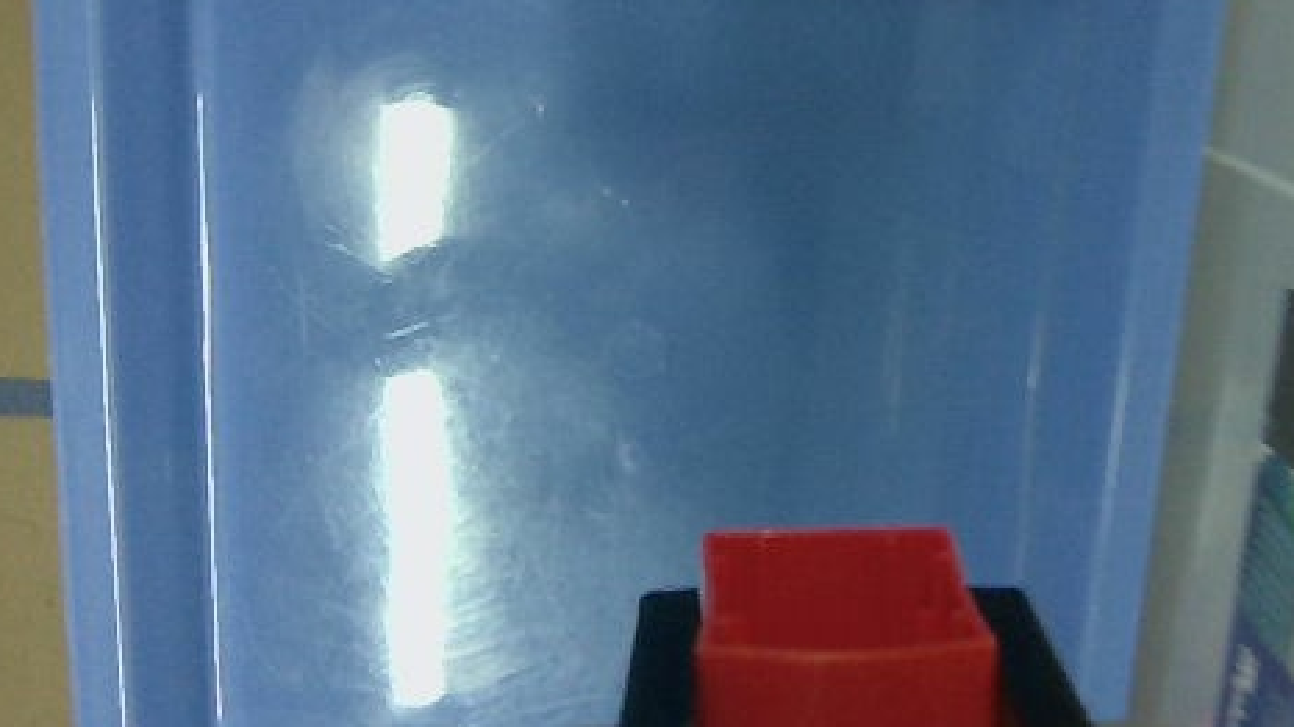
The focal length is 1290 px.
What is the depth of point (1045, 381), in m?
0.339
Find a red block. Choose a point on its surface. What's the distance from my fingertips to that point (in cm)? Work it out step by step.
Where the fingertips would meet: pixel (832, 666), depth ~ 16.0 cm
Red block: pixel (845, 700), depth ~ 12.4 cm
Forward = object depth - fingertip depth = 12.4 - 16.0 = -3.6 cm
Right of the fingertips ~ -0.2 cm
Down from the fingertips ~ -1.0 cm
Distance = sqrt(forward**2 + right**2 + down**2) = sqrt((-3.6)**2 + (-0.2)**2 + (-1.0)**2) = 3.7 cm
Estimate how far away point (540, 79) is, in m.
0.309
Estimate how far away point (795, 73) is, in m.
0.315
